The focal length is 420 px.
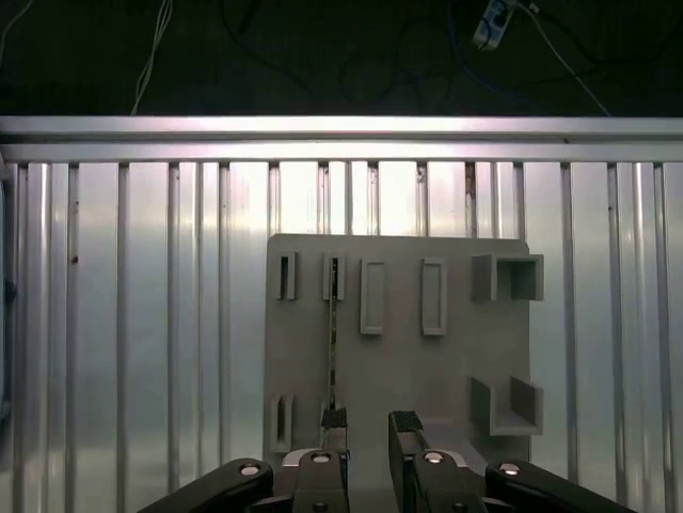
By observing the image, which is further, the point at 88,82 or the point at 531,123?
the point at 88,82

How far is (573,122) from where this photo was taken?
0.346 m

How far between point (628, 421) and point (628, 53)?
4.151 feet

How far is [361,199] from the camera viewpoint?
34.0 cm

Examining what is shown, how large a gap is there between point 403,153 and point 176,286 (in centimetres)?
21.0

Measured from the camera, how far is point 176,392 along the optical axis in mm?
329

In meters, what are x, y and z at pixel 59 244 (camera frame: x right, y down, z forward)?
(-0.222, -0.015, 0.332)

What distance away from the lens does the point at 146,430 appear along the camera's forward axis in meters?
0.327

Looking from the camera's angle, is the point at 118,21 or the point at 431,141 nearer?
the point at 431,141

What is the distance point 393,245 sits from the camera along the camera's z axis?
1.084 ft

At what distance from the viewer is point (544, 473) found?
10.5 cm

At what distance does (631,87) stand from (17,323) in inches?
58.58

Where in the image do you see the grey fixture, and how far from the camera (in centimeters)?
(448, 374), 32.8 centimeters

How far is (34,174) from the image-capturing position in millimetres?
332

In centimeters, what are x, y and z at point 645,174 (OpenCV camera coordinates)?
(25.3, -7.3, 34.7)

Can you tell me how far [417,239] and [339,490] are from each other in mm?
253

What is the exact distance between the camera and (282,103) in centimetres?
114.1
